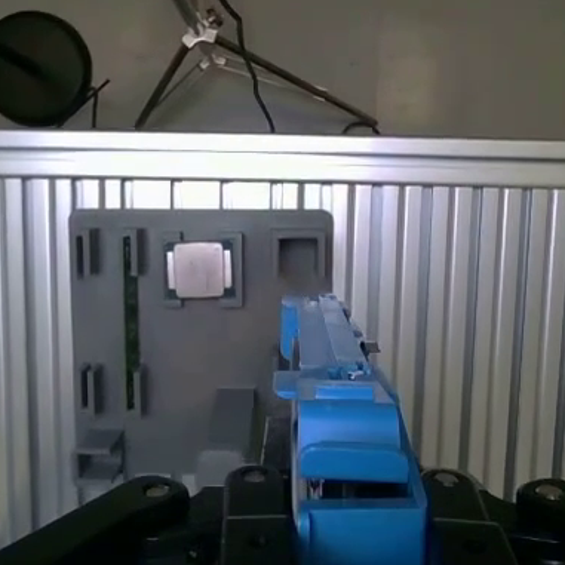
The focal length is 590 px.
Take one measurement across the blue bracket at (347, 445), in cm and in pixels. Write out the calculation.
Actual size ≈ 2.2 cm
Endpoints: (294, 454), (407, 437)
Apparent size = √((407 − 294)² + (454 − 437)²) = 114 px
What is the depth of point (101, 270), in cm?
45.2
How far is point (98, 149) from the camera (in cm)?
45.6
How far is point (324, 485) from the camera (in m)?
0.108
